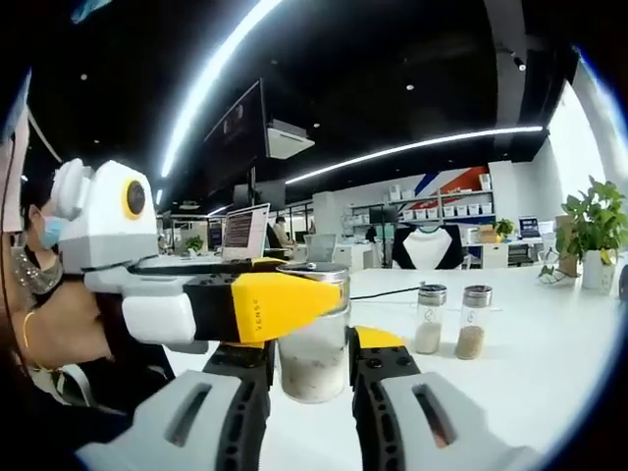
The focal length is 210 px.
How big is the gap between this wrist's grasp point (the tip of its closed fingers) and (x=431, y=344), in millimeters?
284

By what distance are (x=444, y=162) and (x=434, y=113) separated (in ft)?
7.458

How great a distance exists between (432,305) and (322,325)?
0.936 feet

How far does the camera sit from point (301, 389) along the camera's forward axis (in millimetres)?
89

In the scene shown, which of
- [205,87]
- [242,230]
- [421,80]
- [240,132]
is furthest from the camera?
[421,80]

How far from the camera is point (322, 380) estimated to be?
88 mm

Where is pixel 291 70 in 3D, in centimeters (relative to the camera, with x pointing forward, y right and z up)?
(179.5, -22.1, 186.9)

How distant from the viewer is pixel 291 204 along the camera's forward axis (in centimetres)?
596.1

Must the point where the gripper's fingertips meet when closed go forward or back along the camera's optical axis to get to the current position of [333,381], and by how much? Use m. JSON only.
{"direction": "back", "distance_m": 0.037}

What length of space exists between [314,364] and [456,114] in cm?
376.4

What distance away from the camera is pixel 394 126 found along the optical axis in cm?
299.2

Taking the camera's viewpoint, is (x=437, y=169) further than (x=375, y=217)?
Yes

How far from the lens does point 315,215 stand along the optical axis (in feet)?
18.889

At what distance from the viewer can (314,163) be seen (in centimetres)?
464.3

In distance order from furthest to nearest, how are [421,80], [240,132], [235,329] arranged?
[421,80] > [240,132] > [235,329]

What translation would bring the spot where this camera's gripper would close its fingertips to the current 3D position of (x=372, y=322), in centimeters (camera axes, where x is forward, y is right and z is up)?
(34.4, 14.2, -16.5)

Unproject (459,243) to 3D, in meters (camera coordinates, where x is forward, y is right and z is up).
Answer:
(0.988, 0.871, -0.054)

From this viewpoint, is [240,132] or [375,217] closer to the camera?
[240,132]

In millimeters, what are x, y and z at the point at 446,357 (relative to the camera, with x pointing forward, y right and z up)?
(253, 235, -213)

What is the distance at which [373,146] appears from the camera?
383.3cm

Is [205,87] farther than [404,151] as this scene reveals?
No

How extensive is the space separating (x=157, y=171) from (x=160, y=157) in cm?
79.1

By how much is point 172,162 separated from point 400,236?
178.71 inches

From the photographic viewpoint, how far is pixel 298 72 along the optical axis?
6.015 ft

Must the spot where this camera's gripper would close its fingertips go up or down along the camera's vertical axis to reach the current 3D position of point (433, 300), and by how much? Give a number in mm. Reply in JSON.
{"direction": "down", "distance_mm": 53}

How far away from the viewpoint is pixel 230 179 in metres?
0.832

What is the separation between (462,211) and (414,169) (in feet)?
5.674
